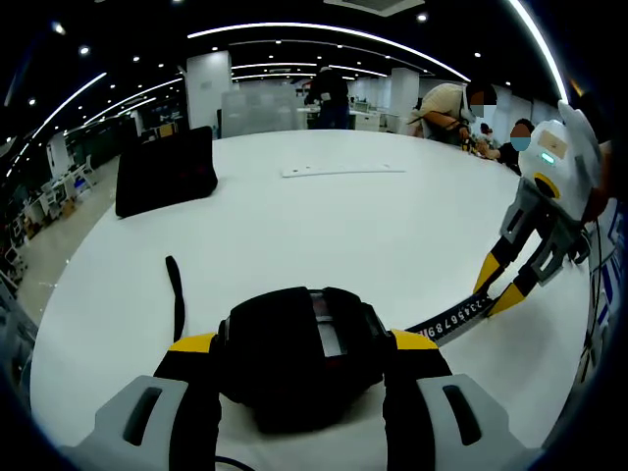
Is the spot at <478, 220> out past 500 mm from the camera?
Answer:
No.
The spot at <259, 105> closer than 2000 mm to the lens?
Answer:
Yes.
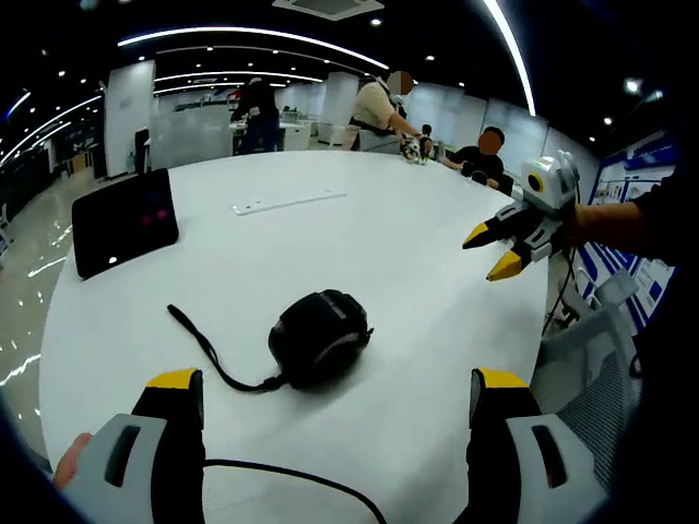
Is the spot at <363, 225> out past 1000 mm from the camera?
Answer:
No.
The spot at <530, 178> closer than 100 mm to the lens?
Answer:
No.
